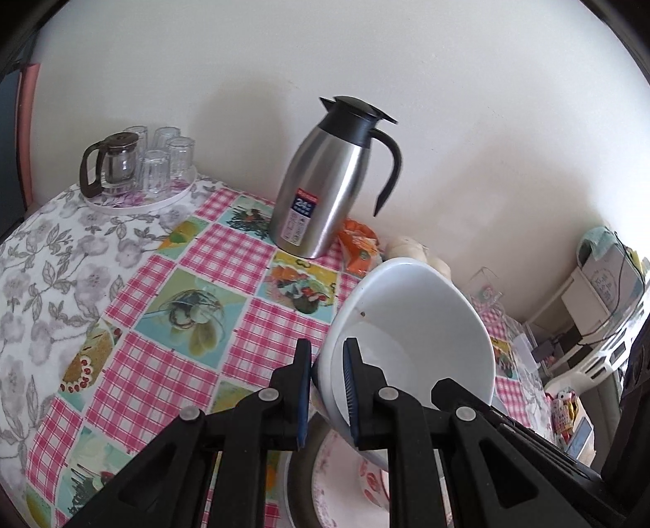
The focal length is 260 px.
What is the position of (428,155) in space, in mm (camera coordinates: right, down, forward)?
(214, -228, 466)

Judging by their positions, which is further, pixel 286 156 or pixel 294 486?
pixel 286 156

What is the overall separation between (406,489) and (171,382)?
259 mm

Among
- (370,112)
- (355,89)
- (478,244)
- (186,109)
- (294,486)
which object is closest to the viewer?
(294,486)

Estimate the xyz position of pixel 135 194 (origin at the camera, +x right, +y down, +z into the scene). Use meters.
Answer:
(-0.347, -0.136, 0.362)

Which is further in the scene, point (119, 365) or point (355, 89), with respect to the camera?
point (355, 89)

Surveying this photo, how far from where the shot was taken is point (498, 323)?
0.56 metres

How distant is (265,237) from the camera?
44.7 centimetres

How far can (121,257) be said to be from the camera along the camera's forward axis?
285 millimetres

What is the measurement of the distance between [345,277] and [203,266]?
0.24 meters

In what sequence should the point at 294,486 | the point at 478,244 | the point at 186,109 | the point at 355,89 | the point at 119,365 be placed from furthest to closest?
1. the point at 478,244
2. the point at 186,109
3. the point at 355,89
4. the point at 119,365
5. the point at 294,486

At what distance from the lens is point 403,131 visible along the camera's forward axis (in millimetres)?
446

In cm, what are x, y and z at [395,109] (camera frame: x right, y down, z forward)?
(13.8, -30.5, 42.1)

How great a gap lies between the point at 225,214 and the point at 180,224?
0.303 ft

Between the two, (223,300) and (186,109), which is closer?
(223,300)

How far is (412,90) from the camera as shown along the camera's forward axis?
0.39 m

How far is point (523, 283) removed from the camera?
0.60 m

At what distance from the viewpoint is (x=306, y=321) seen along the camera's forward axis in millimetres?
345

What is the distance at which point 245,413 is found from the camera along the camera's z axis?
64 mm

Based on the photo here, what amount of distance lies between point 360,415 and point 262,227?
1.421 feet

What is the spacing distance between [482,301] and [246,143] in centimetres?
60.8

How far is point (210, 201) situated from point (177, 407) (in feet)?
1.25

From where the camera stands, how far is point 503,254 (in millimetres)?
565
